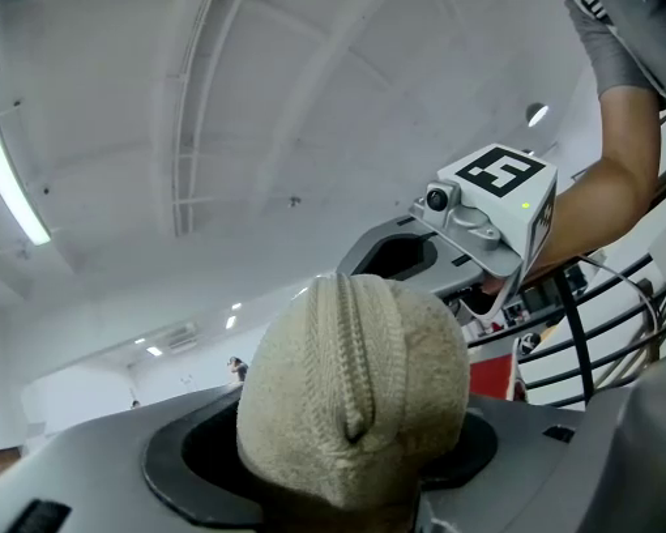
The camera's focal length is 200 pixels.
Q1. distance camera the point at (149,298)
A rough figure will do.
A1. 2.0 m

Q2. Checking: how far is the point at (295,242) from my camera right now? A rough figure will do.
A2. 3.9 m

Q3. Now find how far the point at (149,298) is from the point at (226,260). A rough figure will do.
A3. 1.2 m

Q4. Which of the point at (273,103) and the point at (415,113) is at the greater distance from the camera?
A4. the point at (415,113)

